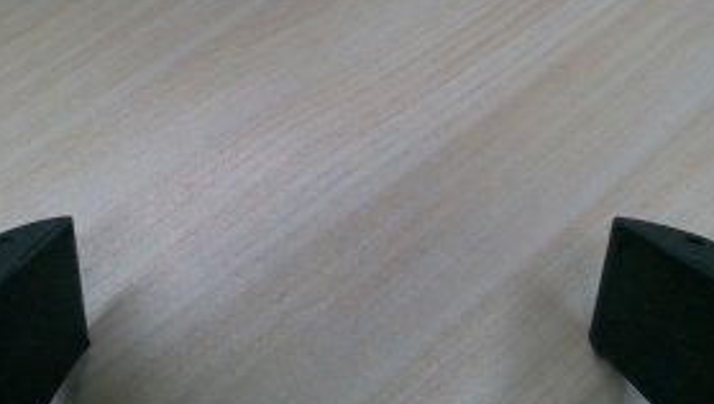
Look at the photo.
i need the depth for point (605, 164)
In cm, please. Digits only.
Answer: 17.1
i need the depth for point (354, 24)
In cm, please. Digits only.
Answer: 18.6
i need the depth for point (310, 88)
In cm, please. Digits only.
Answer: 17.5
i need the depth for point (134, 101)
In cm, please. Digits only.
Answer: 16.5
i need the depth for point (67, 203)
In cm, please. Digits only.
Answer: 14.8
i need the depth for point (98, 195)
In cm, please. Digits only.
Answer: 15.0
